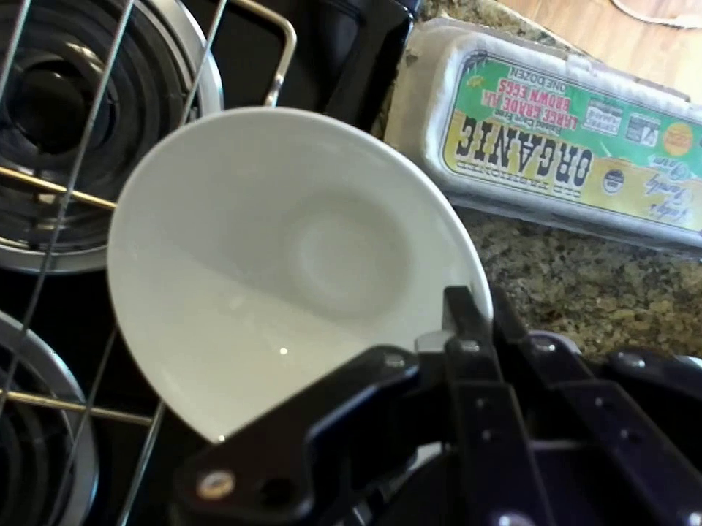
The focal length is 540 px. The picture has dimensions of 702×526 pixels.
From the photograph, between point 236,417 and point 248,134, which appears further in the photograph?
point 236,417

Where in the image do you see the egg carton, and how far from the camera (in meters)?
(425,101), 0.302 meters

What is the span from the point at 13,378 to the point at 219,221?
0.213m

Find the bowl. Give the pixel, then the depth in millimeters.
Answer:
[247,270], 200 millimeters

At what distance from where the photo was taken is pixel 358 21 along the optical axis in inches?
12.91

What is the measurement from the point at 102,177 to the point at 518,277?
0.289 metres

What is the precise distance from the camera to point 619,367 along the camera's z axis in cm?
11.5

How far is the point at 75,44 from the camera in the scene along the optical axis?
288mm

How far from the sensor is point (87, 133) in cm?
29.0

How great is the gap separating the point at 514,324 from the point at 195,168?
10.7 centimetres

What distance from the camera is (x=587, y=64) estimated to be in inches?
12.47

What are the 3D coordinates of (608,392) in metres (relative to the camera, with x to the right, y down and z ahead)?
(0.048, 0.024, 0.099)

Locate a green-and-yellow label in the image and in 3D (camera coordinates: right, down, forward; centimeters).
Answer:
(606, 157), at (15.9, -6.6, 32.7)

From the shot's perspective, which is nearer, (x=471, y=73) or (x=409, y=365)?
(x=409, y=365)

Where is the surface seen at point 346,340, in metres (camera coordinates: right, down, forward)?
(-0.002, 0.030, 0.206)

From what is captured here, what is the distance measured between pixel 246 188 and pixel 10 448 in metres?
0.256

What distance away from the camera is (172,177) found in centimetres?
17.2

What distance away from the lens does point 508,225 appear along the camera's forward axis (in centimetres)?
39.4

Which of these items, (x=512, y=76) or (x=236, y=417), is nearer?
(x=236, y=417)

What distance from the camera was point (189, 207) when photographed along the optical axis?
0.180 meters
